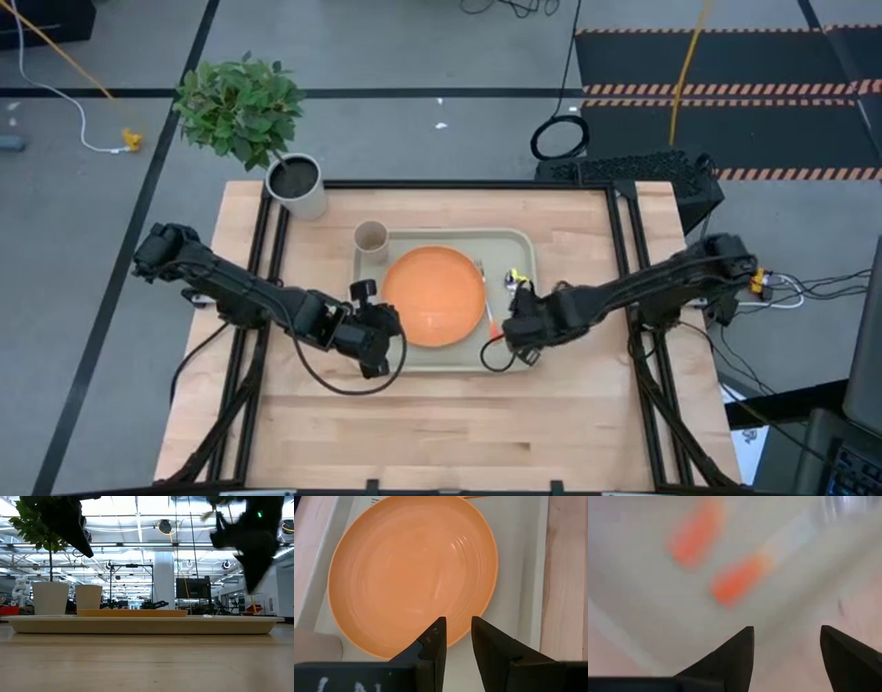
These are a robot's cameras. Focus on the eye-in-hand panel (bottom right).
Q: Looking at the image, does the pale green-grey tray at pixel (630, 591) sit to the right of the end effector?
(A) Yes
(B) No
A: B
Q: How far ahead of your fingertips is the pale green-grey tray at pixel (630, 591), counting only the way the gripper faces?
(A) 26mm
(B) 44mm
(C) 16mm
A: B
